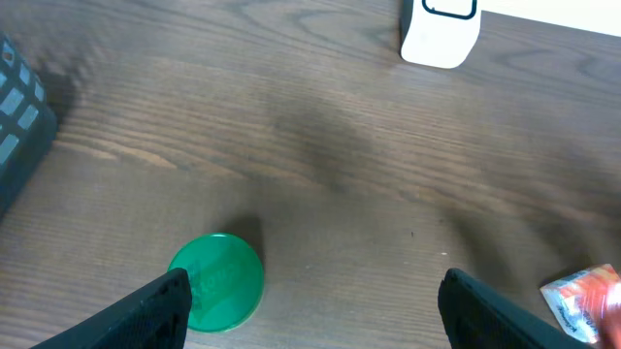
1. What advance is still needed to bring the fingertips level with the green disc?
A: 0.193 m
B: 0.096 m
B
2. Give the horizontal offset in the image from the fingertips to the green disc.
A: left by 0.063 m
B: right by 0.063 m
A
